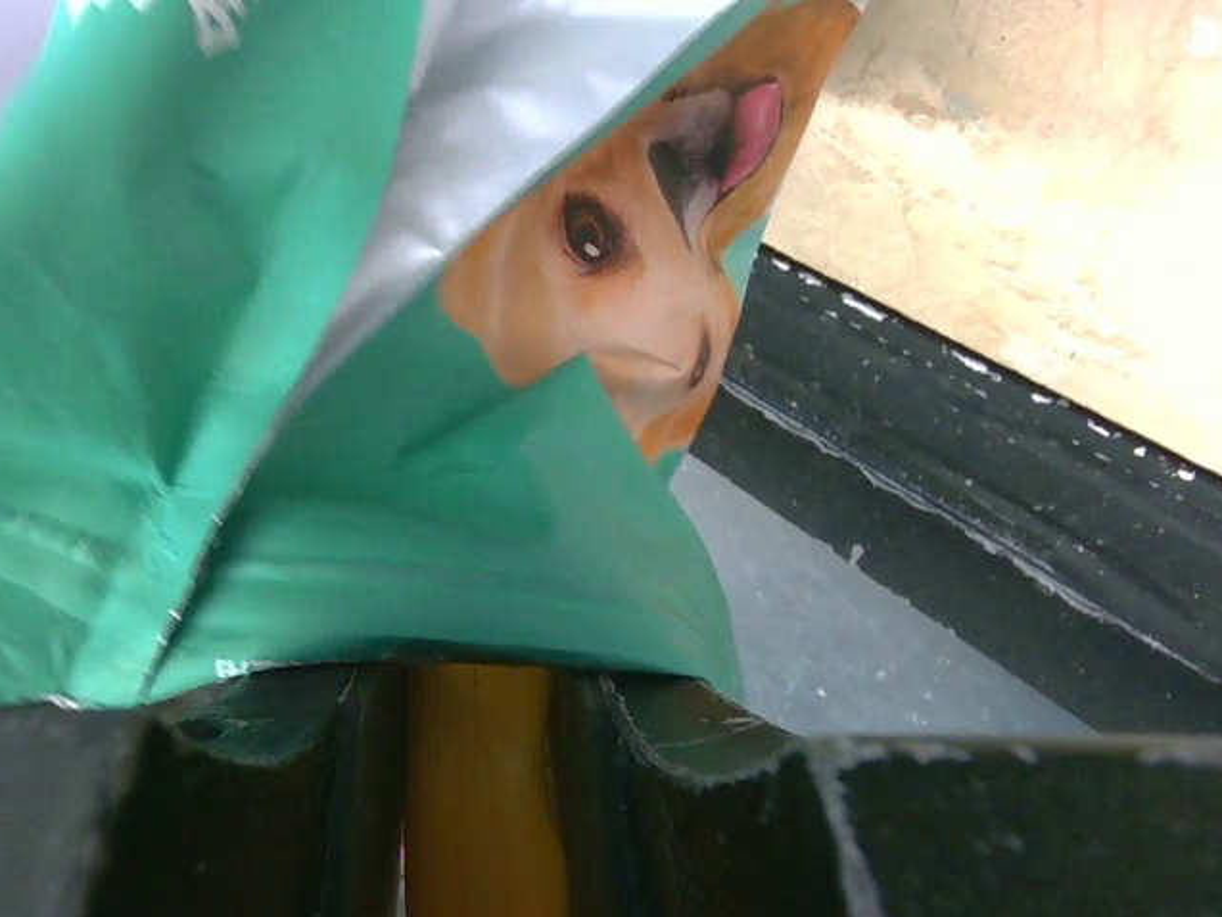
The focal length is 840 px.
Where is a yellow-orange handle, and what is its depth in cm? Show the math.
Position in the image: (482, 806)
Opposite edges: (409, 792), (553, 792)
Apparent size = 553 − 409 = 144 px
Real size ≈ 1.7 cm
Distance from the camera = focal length × real size ÷ apparent size = 840 × 1.7 ÷ 144 = 9.9 cm
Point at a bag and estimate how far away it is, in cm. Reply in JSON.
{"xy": [235, 386], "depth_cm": 7.9}
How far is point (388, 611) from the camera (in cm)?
9.3
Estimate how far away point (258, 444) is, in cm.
7.9
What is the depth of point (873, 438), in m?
0.34
